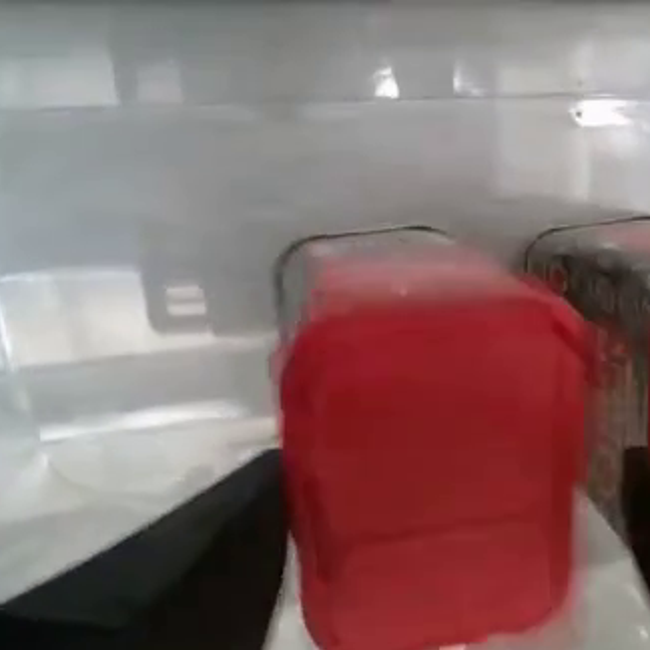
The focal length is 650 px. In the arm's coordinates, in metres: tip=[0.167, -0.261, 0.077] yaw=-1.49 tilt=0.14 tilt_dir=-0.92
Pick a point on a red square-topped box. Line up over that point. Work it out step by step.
Red square-topped box: at (432, 472)
Spot straight below the gripper: (467, 473)
Error right in the picture ≈ -0.008 m
Error up in the picture ≈ 0.006 m
Picture right, in the arm's axes = (cos(yaw), sin(yaw)) = (cos(-1.49), sin(-1.49)) = (0.081, -0.997)
Picture up, in the arm's axes = (-sin(yaw), cos(yaw)) = (0.997, 0.081)
Move = error right × picture right + error up × picture up = -0.008 × (0.081, -0.997) + 0.006 × (0.997, 0.081) = (0.005, 0.008) m
Goal = tip + move = (0.167, -0.261) + (0.005, 0.008) = (0.172, -0.253) m
Distance to move = √(0.005² + 0.008²) = 0.009 m
Lined up before moving (within 0.02 m)? 0.009 < 0.02, so yes
